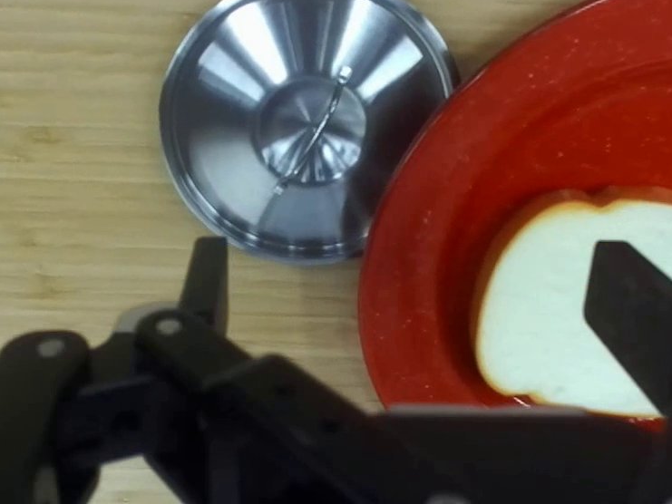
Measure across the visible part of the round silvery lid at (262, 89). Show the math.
Real size ≈ 10.0 cm
Edge pixels: (180, 44), (397, 164)
Size in the image = √((397 - 180)² + (164 - 44)²) = 248 px
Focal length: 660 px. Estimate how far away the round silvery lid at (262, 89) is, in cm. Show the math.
Distance from the camera = focal length × real size / size in the image = 660 × 10.0 / 248 = 26.6 cm
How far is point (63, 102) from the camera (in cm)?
26.7
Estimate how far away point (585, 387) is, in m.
0.30
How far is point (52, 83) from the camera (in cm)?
26.3
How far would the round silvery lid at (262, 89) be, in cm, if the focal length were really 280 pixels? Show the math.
Distance from the camera = focal length × real size / size in the image = 280 × 10.0 / 248 = 11.3 cm
